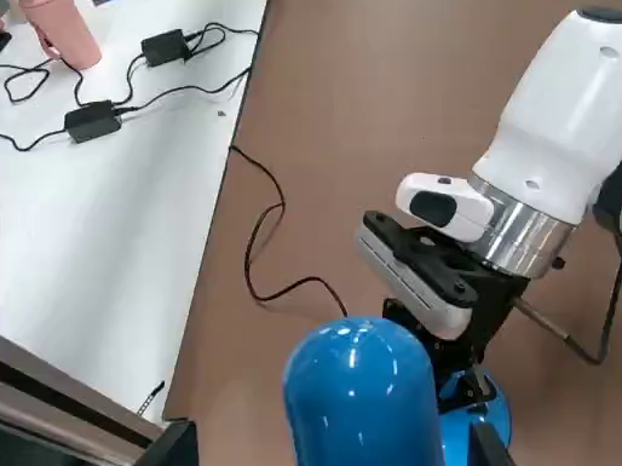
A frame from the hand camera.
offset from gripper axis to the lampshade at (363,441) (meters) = 0.009 right, 0.001 down
